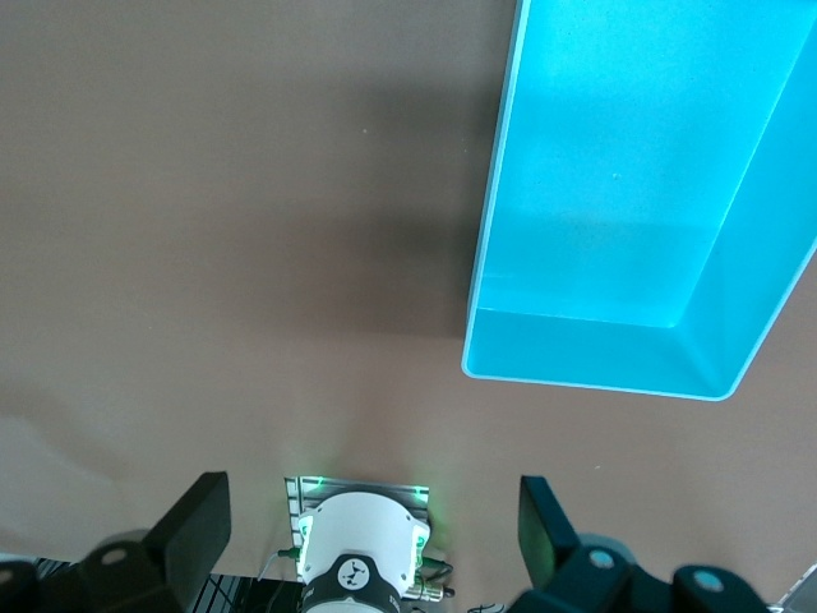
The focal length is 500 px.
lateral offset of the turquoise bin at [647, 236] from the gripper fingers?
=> 9.2 inches right.
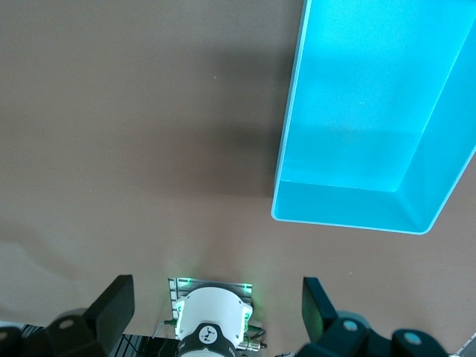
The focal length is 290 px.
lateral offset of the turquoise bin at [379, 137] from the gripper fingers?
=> 9.4 inches right.
